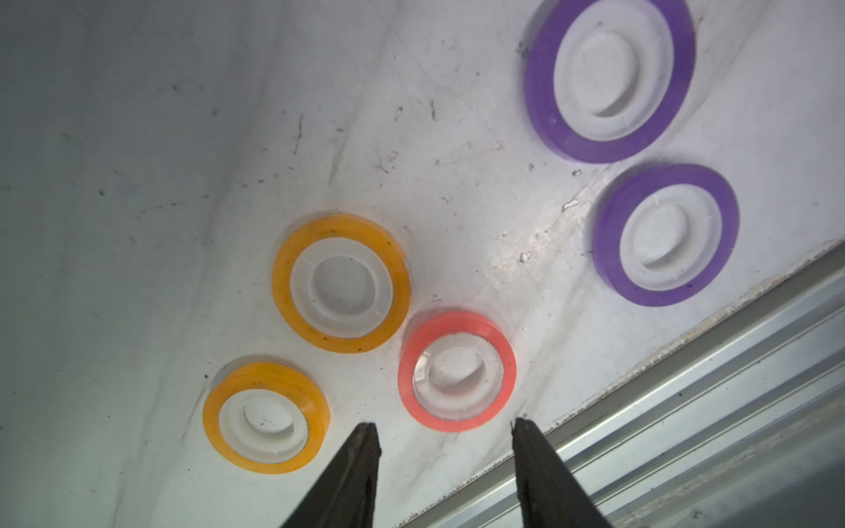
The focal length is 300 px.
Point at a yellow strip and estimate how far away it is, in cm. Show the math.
Pixel: (339, 226)
Edge pixels: (324, 217), (357, 352)
Size in the image = √((357 - 324)² + (352 - 217)²) = 139 px
Physical size ≈ 5.4 cm
Distance = focal length · physical size / size in the image = 300 · 5.4 / 139 = 11.7 cm
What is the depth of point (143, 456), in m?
0.15
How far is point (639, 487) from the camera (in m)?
0.17
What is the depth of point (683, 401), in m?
0.15
